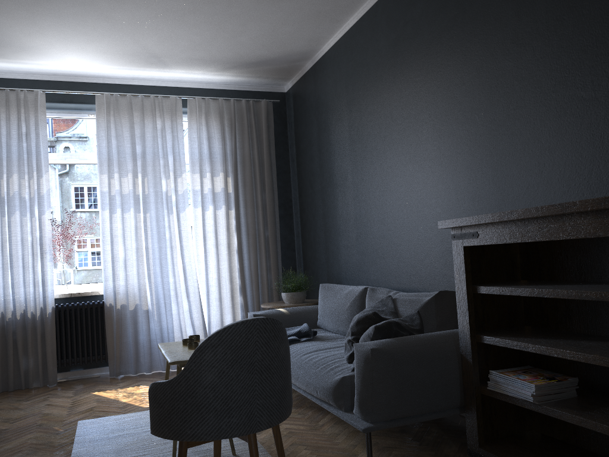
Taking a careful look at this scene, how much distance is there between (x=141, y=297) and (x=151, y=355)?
0.58 m

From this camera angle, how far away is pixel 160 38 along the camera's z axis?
456cm

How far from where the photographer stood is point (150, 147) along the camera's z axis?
5352 mm

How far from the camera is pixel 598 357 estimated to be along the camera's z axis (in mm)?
1885

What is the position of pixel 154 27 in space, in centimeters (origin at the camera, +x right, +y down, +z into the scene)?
(-124, -172, 434)

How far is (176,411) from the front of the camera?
2.05 metres

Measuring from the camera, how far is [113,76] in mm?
5374

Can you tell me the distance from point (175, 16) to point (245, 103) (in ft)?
5.17

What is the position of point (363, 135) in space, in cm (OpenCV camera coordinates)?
(48, -84, 434)

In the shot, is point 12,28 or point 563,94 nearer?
point 563,94

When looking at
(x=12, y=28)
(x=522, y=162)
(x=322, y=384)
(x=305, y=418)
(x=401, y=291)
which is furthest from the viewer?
(x=12, y=28)

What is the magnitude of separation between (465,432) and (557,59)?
200 cm

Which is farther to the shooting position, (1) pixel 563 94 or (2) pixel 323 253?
(2) pixel 323 253

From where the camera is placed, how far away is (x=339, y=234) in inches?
192

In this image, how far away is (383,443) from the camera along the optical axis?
2.86m

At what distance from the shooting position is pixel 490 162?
293cm

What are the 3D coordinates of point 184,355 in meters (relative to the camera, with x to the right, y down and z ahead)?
(-0.65, 0.64, 2.86)

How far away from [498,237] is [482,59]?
120 cm

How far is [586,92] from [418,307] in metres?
1.39

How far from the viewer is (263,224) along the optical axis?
5.66 metres

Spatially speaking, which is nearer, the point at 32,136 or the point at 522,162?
the point at 522,162

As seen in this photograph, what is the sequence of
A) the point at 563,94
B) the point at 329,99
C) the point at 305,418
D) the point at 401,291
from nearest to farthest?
the point at 563,94 < the point at 305,418 < the point at 401,291 < the point at 329,99

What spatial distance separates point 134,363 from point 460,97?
152 inches
